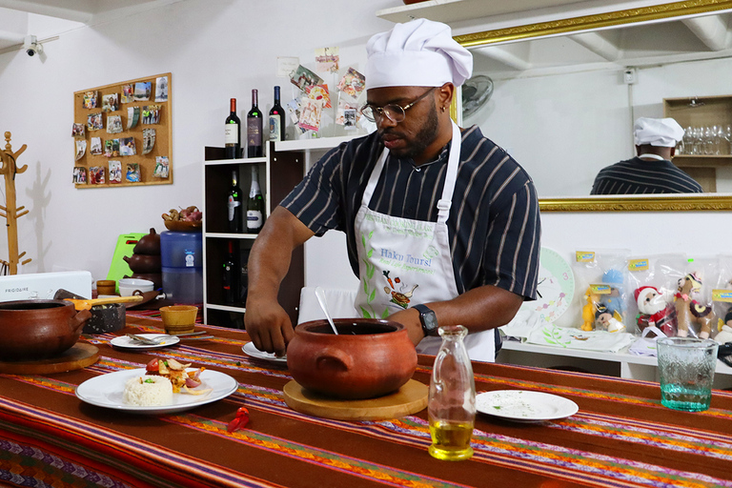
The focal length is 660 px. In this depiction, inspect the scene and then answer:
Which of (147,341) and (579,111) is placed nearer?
(147,341)

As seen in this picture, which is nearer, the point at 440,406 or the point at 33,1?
the point at 440,406

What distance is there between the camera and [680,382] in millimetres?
1113

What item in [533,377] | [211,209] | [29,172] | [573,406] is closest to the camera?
[573,406]

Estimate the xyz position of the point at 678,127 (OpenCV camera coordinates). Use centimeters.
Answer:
(133, -50, 281)

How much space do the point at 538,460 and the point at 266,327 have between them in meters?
0.69

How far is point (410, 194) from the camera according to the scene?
1.85 m

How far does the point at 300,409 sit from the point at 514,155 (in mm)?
2427

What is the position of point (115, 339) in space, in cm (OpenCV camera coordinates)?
(-63, 24, 165)

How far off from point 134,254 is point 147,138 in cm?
96

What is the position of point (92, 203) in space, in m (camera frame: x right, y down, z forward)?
(-2.20, -0.33, 5.30)

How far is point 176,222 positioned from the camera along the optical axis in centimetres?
408

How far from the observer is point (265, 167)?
402cm

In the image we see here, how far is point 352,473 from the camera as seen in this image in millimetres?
826

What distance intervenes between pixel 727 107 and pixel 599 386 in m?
1.96

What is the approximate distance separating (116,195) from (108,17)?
138 centimetres

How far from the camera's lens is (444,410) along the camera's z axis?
0.89 metres

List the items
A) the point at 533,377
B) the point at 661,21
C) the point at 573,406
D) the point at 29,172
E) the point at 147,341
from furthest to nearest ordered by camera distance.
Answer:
1. the point at 29,172
2. the point at 661,21
3. the point at 147,341
4. the point at 533,377
5. the point at 573,406

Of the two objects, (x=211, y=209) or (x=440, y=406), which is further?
(x=211, y=209)

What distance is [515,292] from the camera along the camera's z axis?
5.31 feet

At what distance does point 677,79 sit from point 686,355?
2.09m

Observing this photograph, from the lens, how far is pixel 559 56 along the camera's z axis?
10.1 feet

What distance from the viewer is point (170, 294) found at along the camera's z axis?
4133 millimetres
